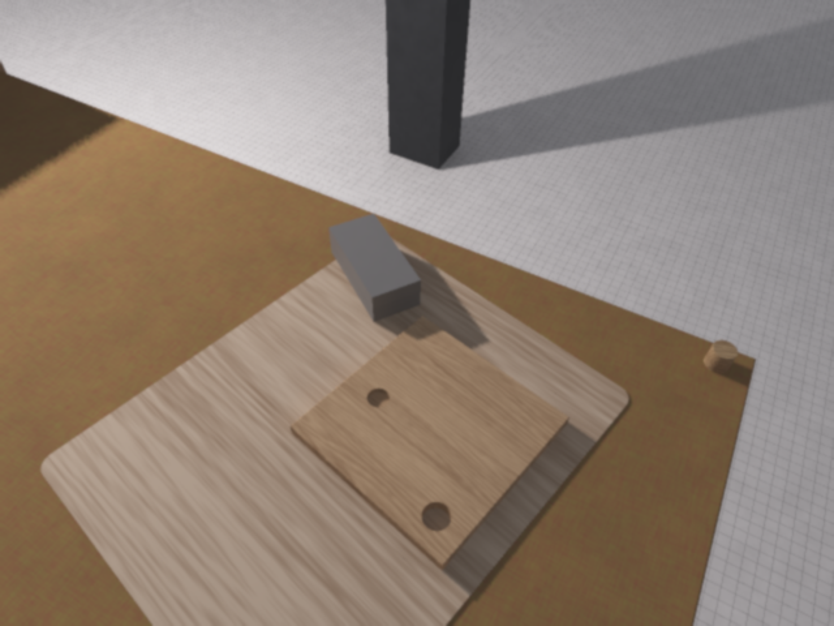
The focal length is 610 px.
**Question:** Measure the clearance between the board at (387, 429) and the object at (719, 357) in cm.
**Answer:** 15.9

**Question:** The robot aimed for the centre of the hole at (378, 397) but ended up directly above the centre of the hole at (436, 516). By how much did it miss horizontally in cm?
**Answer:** 11.9

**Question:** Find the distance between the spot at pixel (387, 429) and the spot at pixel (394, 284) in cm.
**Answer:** 14.9

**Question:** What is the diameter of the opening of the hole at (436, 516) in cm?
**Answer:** 2.3

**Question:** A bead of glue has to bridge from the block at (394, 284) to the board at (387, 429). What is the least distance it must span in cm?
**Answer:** 2.3

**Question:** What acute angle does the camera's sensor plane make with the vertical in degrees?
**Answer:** 49

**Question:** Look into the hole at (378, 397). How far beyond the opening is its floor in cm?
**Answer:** 0.6

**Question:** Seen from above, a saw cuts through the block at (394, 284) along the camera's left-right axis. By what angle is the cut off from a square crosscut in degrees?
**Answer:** 28

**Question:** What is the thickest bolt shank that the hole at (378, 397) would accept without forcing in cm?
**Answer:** 2.0

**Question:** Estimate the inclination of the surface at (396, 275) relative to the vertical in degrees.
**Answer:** 90

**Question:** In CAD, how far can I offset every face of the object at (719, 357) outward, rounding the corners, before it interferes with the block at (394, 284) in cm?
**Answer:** 28.2

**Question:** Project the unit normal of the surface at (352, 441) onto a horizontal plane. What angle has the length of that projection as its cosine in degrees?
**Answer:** 90

